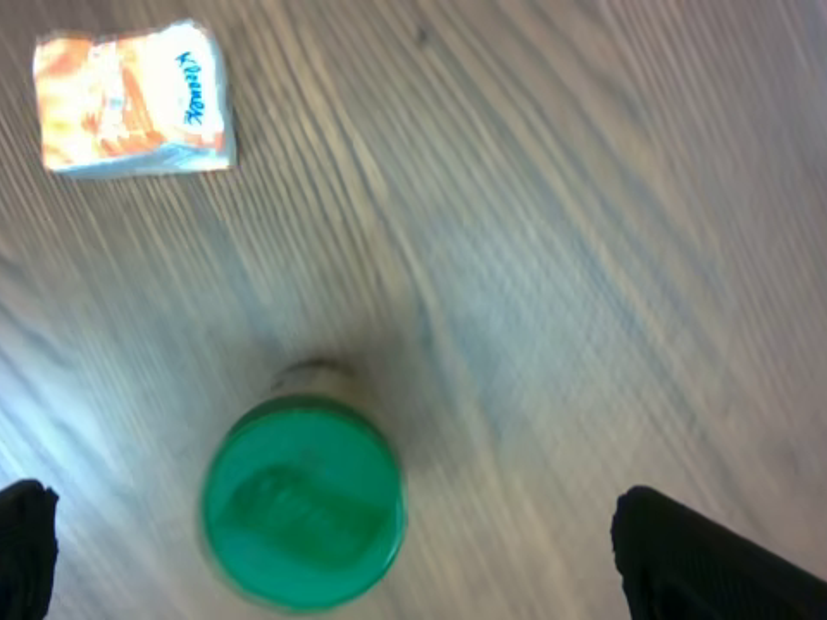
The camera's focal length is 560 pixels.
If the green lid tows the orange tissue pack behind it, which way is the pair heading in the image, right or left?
right
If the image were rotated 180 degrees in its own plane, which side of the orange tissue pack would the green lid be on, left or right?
left
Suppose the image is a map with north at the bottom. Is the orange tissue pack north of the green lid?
no
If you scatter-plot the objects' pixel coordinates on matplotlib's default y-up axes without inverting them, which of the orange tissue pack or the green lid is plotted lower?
the orange tissue pack
